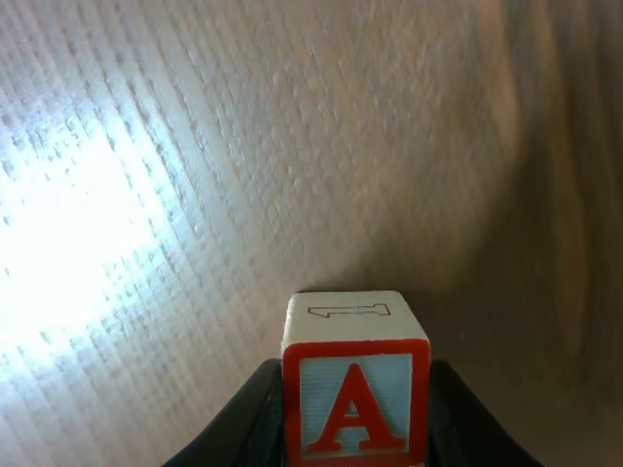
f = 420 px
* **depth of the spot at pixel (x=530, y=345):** 5 inches
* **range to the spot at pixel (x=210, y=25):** 4 inches
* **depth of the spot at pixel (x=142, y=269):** 4 inches
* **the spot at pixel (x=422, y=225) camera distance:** 4 inches
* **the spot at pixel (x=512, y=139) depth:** 4 inches
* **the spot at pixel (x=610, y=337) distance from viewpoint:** 4 inches
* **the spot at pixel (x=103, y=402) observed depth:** 5 inches
